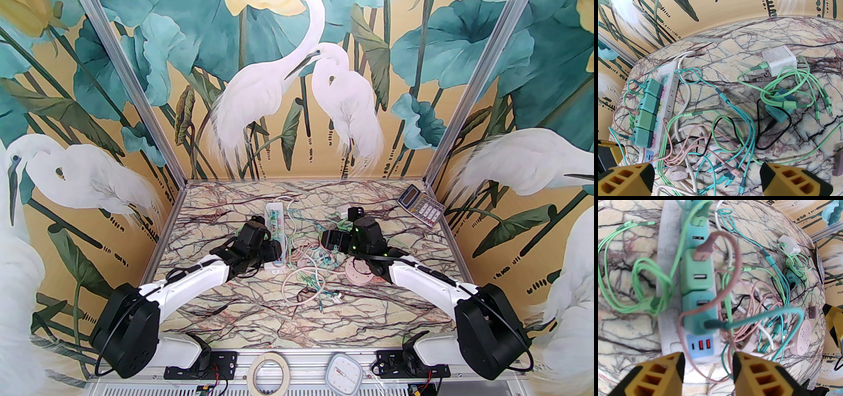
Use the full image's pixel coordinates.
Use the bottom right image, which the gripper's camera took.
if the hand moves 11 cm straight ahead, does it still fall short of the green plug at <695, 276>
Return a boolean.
false

